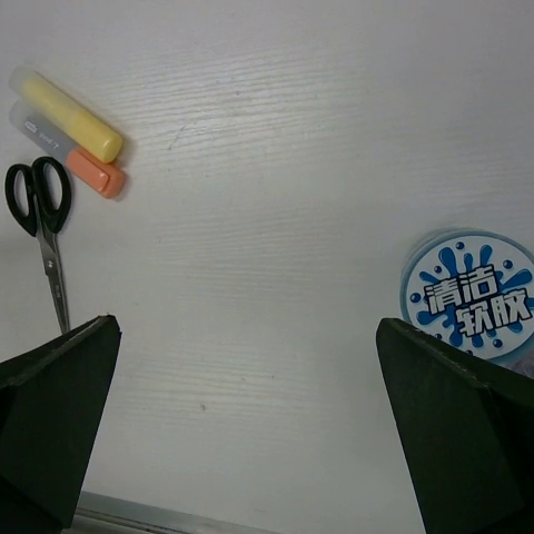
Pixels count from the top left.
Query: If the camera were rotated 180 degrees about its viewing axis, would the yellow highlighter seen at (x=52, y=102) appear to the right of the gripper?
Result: Yes
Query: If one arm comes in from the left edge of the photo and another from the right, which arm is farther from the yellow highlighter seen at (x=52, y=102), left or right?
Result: Right
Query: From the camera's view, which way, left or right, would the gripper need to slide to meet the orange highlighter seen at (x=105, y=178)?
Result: Left
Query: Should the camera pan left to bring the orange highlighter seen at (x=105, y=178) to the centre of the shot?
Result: Yes
